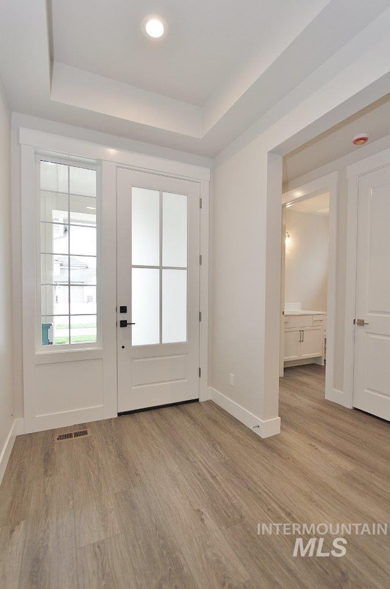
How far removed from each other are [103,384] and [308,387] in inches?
100

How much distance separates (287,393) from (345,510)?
186cm

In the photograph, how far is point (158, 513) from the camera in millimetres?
1584

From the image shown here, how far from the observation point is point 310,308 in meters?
5.39

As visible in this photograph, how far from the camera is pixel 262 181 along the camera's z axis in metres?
2.39

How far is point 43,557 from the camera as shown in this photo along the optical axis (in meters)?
1.32

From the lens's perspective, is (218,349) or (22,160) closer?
(22,160)

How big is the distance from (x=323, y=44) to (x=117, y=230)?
2.01 m

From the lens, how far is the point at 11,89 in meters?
2.05

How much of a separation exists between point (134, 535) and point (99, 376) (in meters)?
1.43

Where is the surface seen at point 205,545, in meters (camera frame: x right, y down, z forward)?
(0.05, 1.23, 1.38)

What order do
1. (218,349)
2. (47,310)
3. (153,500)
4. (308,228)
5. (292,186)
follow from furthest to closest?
(308,228)
(292,186)
(218,349)
(47,310)
(153,500)

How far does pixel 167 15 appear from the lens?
69.2 inches

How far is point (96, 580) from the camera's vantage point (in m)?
1.22

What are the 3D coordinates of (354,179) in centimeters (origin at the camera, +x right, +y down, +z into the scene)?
(168, -120, 296)

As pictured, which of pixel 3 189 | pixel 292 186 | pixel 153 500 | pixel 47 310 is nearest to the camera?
pixel 153 500

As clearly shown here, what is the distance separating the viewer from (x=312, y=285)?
543cm

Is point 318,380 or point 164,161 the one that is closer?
point 164,161

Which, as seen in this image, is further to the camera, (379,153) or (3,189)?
(379,153)

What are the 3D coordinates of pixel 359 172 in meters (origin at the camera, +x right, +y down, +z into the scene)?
(1.69, -1.26, 2.92)

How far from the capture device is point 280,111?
2.17 metres

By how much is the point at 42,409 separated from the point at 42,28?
2675 mm

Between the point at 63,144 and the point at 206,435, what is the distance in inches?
110
